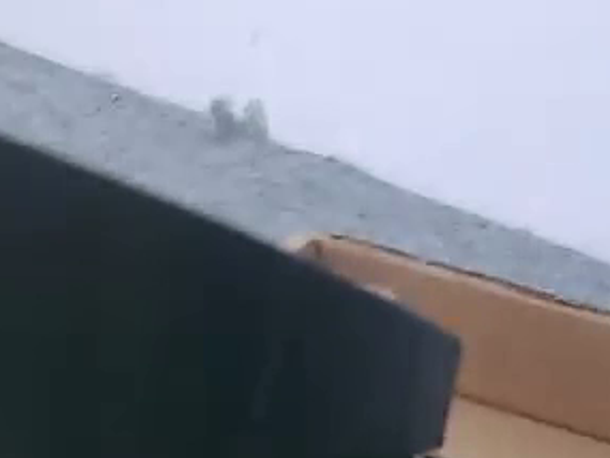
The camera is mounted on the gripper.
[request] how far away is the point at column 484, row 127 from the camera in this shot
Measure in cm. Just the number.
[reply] 48.6
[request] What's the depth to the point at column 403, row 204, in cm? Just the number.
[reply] 50.1
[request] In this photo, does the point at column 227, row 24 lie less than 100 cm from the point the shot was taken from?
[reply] yes
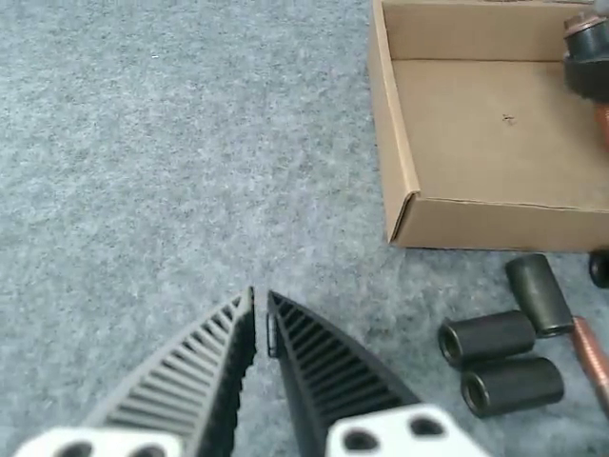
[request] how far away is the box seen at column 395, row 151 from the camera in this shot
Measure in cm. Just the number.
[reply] 19.5
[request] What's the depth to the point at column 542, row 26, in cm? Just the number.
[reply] 27.6
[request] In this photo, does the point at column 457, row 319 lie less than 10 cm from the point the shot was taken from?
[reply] no
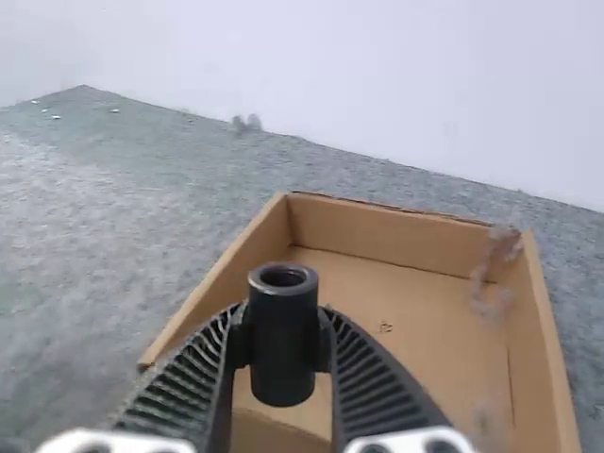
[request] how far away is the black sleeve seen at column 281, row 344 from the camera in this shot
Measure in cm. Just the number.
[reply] 11.2
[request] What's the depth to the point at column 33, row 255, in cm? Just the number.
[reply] 30.2
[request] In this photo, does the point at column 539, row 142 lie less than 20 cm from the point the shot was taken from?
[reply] no
